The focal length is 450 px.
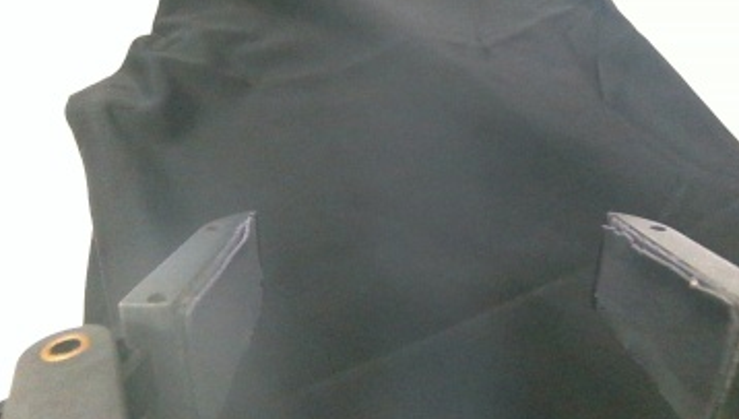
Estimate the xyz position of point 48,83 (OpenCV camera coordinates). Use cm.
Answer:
(-14.2, -5.6, 20.3)

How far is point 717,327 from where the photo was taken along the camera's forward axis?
6.4 centimetres

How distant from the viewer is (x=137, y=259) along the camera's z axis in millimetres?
156

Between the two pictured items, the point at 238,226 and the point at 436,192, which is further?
the point at 436,192

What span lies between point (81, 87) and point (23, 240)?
78 mm

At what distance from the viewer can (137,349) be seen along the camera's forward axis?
0.066 meters

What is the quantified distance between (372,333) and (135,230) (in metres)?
0.093

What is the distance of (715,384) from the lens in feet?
0.215

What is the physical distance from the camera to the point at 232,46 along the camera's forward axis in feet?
0.685

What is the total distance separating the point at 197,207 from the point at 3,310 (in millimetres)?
65

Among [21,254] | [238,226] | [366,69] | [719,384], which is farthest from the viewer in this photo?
[366,69]

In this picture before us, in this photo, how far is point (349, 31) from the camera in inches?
8.02

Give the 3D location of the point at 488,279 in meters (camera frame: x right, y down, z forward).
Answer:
(0.056, 0.033, 0.207)

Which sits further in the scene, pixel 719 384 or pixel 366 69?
pixel 366 69

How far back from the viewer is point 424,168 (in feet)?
0.564

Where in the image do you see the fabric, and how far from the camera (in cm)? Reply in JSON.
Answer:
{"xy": [436, 197], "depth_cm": 16.7}

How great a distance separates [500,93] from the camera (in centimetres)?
18.0

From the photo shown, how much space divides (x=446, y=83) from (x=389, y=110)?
27 mm
